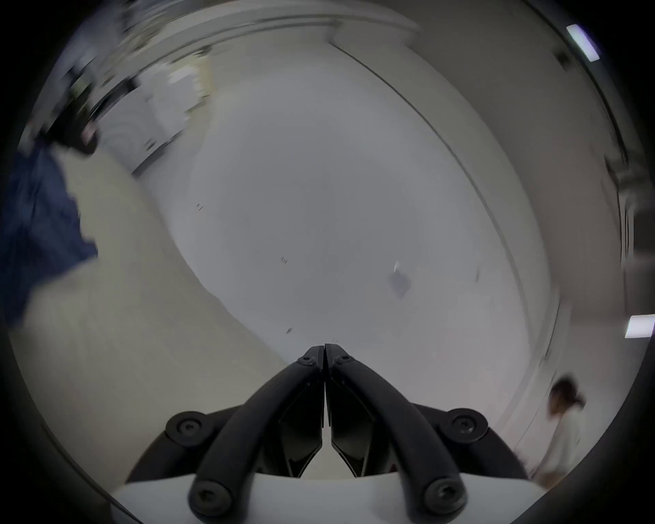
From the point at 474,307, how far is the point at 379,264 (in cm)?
136.6

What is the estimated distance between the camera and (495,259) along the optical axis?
1.883 m

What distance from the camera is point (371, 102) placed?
147.7 cm

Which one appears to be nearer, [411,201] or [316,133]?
[316,133]

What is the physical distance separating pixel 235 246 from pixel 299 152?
793 mm

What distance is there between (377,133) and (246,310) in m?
1.764

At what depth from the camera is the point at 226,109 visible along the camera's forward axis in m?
1.093

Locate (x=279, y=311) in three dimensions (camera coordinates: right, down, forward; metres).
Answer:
(-0.297, 0.300, 1.146)

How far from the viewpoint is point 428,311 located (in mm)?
1488

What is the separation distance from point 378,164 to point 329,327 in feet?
4.303

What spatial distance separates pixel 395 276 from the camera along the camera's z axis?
1.403 m

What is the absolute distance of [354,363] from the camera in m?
0.081

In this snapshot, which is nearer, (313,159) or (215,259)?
(215,259)

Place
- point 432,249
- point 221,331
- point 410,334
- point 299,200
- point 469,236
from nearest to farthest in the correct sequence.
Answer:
point 221,331 < point 299,200 < point 410,334 < point 432,249 < point 469,236

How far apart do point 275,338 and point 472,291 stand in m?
1.991

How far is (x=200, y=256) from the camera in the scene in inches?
40.12

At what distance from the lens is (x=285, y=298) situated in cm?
116.1

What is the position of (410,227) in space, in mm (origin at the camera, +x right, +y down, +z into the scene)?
(674, -287, 1475)

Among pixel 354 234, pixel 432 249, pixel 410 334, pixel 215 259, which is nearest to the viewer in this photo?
pixel 215 259

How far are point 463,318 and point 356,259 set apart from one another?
138.0cm

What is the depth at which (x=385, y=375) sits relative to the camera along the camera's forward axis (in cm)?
133.2

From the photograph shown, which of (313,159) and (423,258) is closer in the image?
(313,159)

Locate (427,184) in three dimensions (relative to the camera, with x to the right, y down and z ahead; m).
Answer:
(0.934, -0.731, 1.578)
